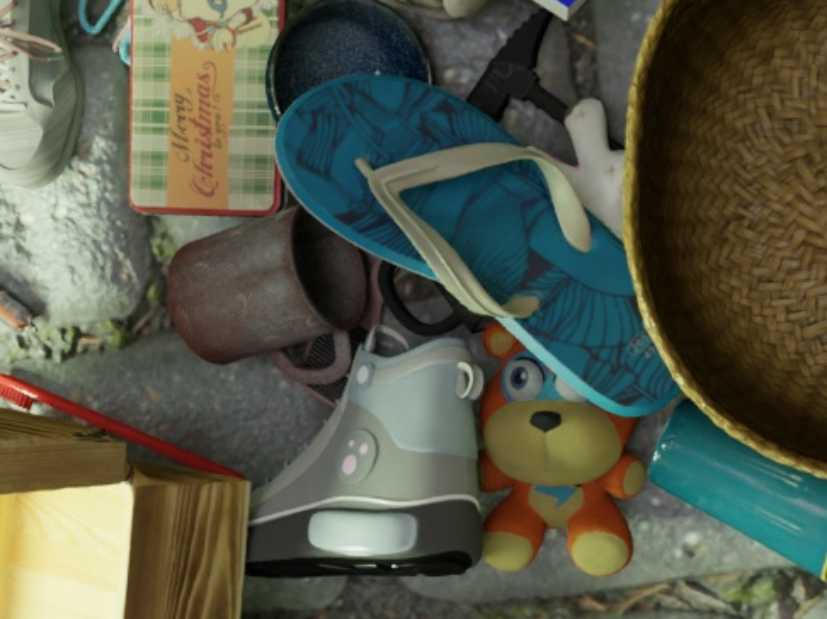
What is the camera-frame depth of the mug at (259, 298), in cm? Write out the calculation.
Edges: (166, 300), (376, 300)
True size parallel to the image plane ~ 14.0 cm
Size in the image = 376 - 166 = 210 px
Focal length ~ 1560 px
Depth = focal length * true size / size in the image = 1560 * 14.0 / 210 = 104.0 cm
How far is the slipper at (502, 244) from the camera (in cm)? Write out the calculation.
Edges: (277, 126), (679, 393)
True size parallel to the image plane ~ 28.9 cm
Size in the image = sqrt((679 - 277)**2 + (393 - 126)**2) = 483 px
Depth = focal length * true size / size in the image = 1560 * 28.9 / 483 = 93.3 cm
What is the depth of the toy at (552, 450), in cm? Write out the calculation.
Edges: (502, 325), (502, 571)
True size parallel to the image plane ~ 15.5 cm
Size in the image = 571 - 325 = 246 px
Depth = focal length * true size / size in the image = 1560 * 15.5 / 246 = 98.3 cm
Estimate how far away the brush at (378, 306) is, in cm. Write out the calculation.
Edges: (393, 265), (308, 388)
True size parallel to the image plane ~ 10.2 cm
Size in the image = sqrt((393 - 308)**2 + (388 - 265)**2) = 150 px
Depth = focal length * true size / size in the image = 1560 * 10.2 / 150 = 106.1 cm
